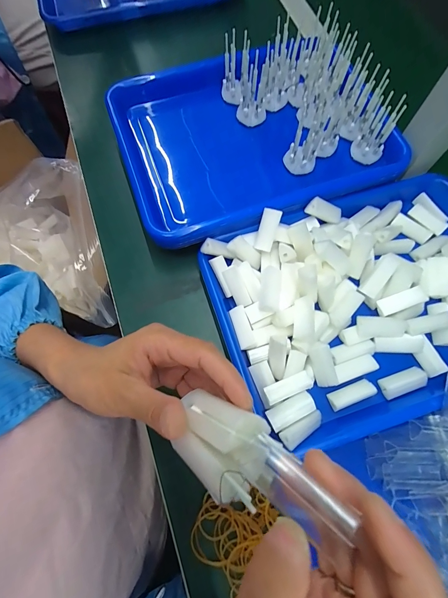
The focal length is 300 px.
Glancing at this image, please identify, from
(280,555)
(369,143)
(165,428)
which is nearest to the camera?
(280,555)

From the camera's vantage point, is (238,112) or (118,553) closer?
(118,553)

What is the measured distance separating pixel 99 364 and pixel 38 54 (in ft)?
3.235

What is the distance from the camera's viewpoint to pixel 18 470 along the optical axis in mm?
191

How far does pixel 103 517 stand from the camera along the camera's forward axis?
242mm

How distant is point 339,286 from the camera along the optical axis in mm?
332

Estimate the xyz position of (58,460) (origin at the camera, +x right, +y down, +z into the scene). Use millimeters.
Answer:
(-120, 117, 216)

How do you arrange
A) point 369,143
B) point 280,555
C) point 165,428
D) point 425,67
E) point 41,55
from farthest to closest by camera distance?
1. point 41,55
2. point 369,143
3. point 425,67
4. point 165,428
5. point 280,555

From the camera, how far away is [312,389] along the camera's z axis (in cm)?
31.0

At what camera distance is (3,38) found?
2.475ft

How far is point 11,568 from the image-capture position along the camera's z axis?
0.169m

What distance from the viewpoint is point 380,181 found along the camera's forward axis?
365 mm

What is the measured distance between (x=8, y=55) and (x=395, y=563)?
3.886 ft

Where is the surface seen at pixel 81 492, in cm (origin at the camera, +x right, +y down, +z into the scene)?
(-10.7, 14.5, 22.4)

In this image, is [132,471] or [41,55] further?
[41,55]

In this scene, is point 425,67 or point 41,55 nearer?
point 425,67

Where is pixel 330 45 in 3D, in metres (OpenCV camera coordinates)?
(0.137, -0.327, 0.386)

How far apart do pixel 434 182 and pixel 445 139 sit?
0.164 ft

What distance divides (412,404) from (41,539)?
0.318 meters

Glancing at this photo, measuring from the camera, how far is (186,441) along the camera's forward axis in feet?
0.575

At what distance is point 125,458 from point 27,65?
1.033 meters

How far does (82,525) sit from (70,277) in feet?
1.519

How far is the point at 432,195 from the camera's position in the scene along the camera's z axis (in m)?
0.376
